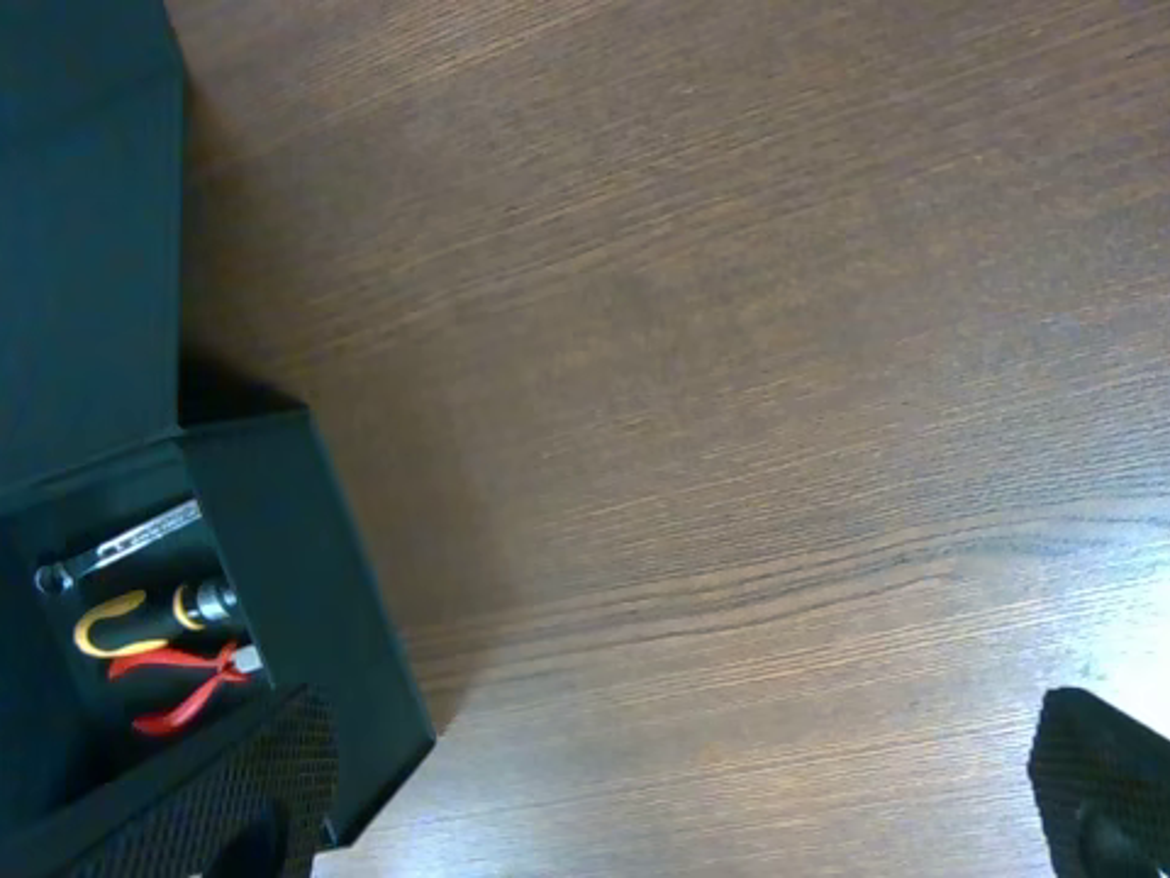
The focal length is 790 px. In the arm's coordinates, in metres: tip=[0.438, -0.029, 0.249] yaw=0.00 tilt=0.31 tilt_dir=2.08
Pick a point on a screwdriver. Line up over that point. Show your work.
Screwdriver: pixel (130, 625)
Spot straight below the gripper: (776, 424)
Offset right in the image ~ -0.310 m
Offset up in the image ~ -0.105 m
Image right, in the arm's axes = (cos(yaw), sin(yaw)) = (cos(0.00), sin(0.00)) = (1.000, 0.000)
Image up, in the arm's axes = (-sin(yaw), cos(yaw)) = (0.000, 1.000)
Move = offset right * image right + offset up * image up = -0.310 * (1.000, 0.000) + (-0.105) * (0.000, 1.000) = (-0.310, -0.105) m
Target = tip + move = (0.438, -0.029) + (-0.310, -0.105) = (0.128, -0.134) m
Length of the move = sqrt((-0.310)**2 + (-0.105)**2) = 0.327 m
Lined up already (within 0.02 m)? 0.327 >= 0.02, so no
